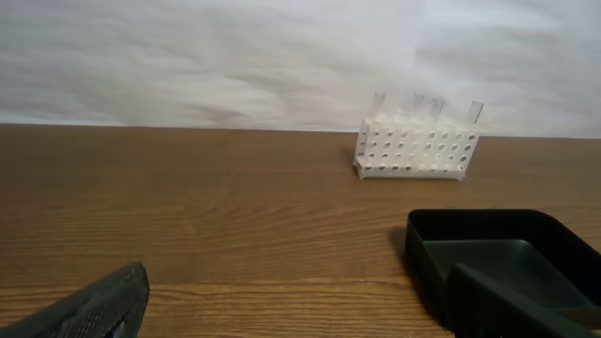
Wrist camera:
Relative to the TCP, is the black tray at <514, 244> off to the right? Yes
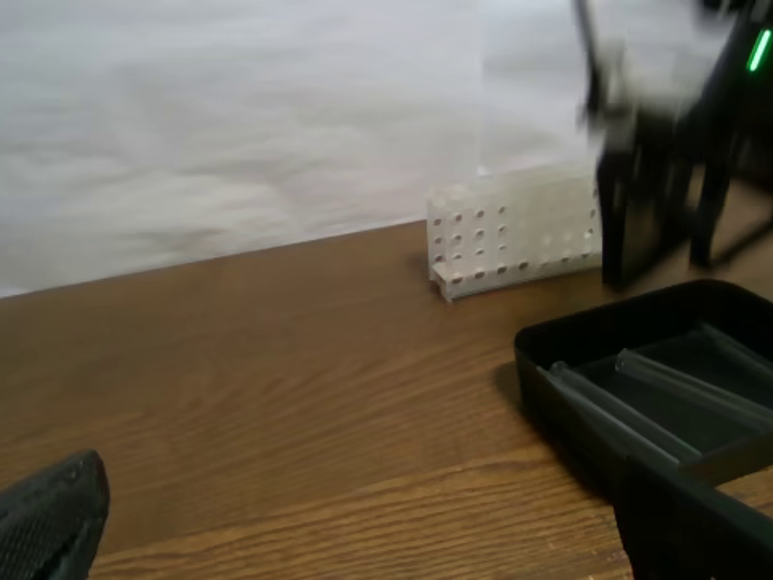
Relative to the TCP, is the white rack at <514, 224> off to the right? Yes
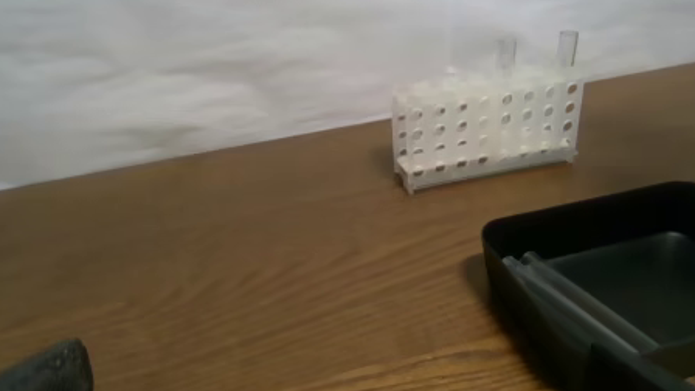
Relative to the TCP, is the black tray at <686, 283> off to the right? Yes
